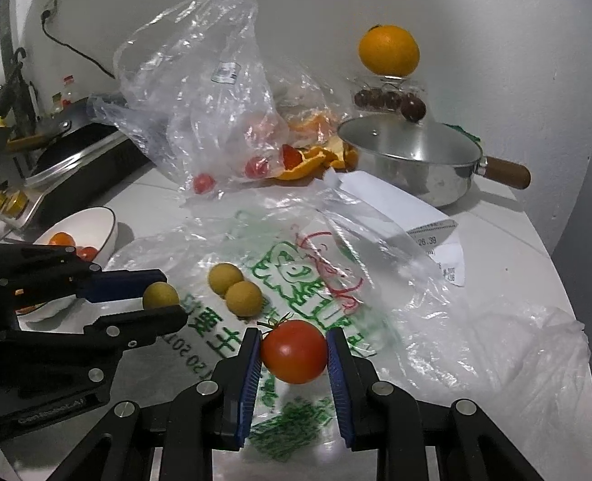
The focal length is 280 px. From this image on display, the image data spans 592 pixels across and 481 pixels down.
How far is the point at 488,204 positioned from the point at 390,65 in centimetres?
24.2

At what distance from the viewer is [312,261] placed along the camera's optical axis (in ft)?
0.716

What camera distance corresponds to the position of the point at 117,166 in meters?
0.405

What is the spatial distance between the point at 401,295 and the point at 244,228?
0.447 ft

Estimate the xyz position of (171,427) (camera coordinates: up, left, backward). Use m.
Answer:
(-0.048, 0.032, -0.055)

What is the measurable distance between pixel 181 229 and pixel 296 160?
0.168 meters

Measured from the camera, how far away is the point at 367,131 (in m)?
0.294

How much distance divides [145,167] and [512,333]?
58.9cm

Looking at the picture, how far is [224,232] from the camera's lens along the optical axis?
233mm

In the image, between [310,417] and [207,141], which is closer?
[310,417]

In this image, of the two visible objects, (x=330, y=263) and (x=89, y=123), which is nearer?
(x=330, y=263)

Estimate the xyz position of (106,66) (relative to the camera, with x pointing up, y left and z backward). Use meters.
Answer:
(0.518, 0.538, -0.549)

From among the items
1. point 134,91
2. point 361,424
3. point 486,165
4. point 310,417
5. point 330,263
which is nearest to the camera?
point 361,424

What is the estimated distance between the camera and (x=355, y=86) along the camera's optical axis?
0.406 m

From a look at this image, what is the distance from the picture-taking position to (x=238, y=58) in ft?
0.949

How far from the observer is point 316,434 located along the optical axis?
12.2 centimetres

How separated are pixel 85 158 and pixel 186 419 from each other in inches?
17.35

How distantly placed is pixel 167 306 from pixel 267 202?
0.112m

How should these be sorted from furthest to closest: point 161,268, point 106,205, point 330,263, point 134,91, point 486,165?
point 106,205 → point 134,91 → point 486,165 → point 161,268 → point 330,263

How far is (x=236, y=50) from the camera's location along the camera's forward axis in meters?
0.285

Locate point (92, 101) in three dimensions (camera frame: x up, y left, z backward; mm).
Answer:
(273, 382, -377)

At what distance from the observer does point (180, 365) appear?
162 mm

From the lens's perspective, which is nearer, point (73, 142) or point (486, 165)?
point (486, 165)
